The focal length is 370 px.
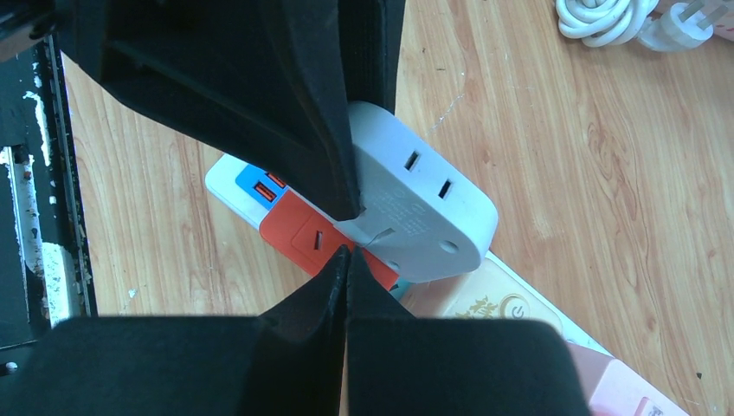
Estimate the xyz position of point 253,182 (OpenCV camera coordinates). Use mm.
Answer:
(-58, -12, 197)

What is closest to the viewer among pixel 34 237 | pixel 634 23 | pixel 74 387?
pixel 74 387

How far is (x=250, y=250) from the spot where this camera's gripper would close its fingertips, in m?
0.104

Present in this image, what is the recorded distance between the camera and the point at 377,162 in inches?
3.90

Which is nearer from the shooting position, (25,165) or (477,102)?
(25,165)

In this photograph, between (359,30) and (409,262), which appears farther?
(409,262)

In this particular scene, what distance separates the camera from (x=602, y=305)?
0.276 meters

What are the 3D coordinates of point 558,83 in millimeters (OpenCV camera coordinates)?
(153, -96, 290)

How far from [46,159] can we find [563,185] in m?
0.343

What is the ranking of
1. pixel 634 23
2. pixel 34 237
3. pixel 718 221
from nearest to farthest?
1. pixel 34 237
2. pixel 634 23
3. pixel 718 221

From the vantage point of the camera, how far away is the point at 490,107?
27.5 centimetres

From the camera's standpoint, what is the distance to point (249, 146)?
108 mm

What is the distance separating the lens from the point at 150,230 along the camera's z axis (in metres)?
0.220

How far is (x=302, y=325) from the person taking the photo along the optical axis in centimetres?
7.4

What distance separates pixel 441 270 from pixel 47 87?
25.0 cm

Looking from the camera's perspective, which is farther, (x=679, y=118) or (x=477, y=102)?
(x=679, y=118)

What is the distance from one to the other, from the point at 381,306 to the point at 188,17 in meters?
0.076

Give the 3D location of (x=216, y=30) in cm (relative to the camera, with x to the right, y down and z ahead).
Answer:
(-3.1, -3.6, 7.7)

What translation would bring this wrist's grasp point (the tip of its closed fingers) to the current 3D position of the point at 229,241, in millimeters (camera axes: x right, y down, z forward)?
(-76, 2, 79)

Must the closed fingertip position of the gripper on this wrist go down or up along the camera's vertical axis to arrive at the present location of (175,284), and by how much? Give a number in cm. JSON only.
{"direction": "down", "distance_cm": 2.7}

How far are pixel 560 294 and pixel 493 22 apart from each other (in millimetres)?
210

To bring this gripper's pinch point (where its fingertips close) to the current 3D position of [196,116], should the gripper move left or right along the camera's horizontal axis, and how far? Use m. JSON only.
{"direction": "left", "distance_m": 0.039}

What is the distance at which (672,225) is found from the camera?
11.68 inches

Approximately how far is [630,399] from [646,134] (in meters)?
0.225

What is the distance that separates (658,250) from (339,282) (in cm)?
30.4

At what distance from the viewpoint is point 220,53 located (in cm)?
8.2

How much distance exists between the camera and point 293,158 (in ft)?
0.348
